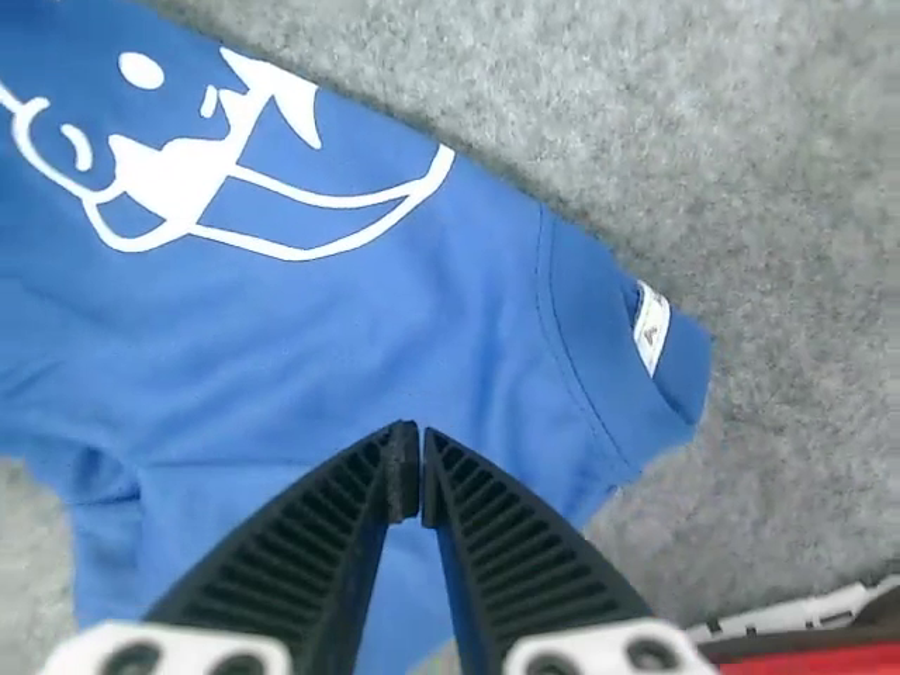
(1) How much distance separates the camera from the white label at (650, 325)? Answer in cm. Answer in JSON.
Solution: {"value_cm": 20.7}
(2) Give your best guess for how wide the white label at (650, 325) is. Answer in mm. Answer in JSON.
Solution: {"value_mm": 12}
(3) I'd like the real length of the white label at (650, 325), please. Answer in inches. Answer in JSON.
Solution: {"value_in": 1.0}
